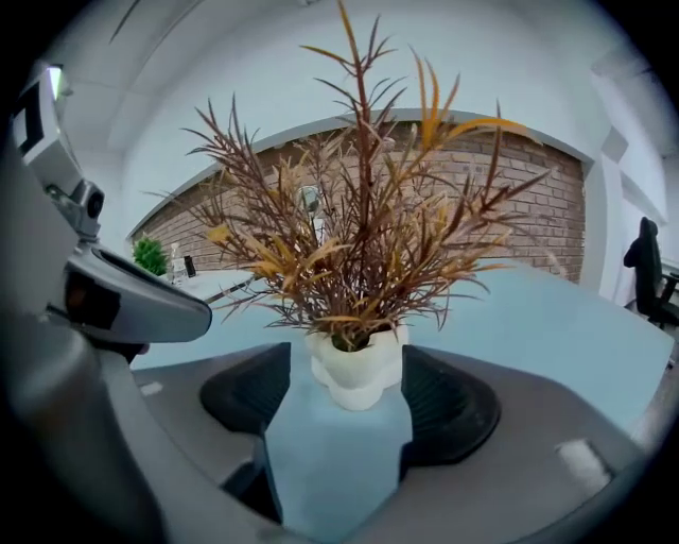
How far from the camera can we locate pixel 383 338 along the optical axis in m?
0.121

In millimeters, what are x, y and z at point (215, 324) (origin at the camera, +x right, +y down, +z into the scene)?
(-281, 123, 294)

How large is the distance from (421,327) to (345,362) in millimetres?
180

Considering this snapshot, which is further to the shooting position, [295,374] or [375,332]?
[295,374]

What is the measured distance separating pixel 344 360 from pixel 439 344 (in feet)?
0.528

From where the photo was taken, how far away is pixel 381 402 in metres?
0.129

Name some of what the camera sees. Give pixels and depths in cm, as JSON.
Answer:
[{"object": "white lobed pot", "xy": [360, 369], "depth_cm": 11.0}]

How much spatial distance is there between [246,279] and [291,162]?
2.097 ft

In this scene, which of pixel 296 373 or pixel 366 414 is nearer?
pixel 366 414

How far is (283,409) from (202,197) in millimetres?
1391

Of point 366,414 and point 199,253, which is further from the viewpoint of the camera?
point 199,253

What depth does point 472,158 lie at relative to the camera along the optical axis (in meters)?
0.535

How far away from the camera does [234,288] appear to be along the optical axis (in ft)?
2.100

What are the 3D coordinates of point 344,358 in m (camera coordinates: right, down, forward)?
(0.002, 0.067, 0.112)

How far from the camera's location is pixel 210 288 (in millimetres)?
603

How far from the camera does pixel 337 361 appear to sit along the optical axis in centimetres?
11.4

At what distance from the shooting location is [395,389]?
0.463 feet

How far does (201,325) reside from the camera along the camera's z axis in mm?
82
